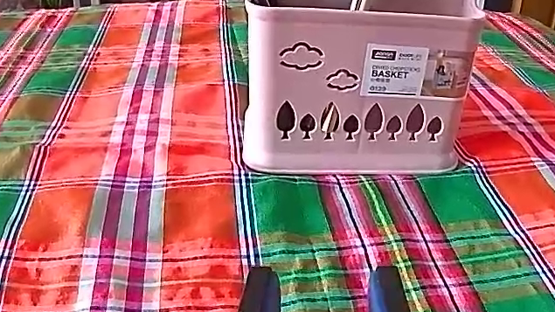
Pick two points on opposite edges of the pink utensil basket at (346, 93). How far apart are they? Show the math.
Actual span ≈ 13.8 cm
Opposite edges: (249, 52), (473, 60)
Span in pixels = √((473 − 249)² + (60 − 52)²) = 224 px
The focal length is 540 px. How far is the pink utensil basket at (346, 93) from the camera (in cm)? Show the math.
Distance = focal length × actual span ÷ span in pixels = 540 × 13.8 ÷ 224 = 33.3 cm
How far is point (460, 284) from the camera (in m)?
0.270
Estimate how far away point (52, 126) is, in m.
0.365
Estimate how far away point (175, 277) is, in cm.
25.8
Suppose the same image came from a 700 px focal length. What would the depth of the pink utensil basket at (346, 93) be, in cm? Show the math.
Distance = focal length × actual span ÷ span in pixels = 700 × 13.8 ÷ 224 = 43.1 cm
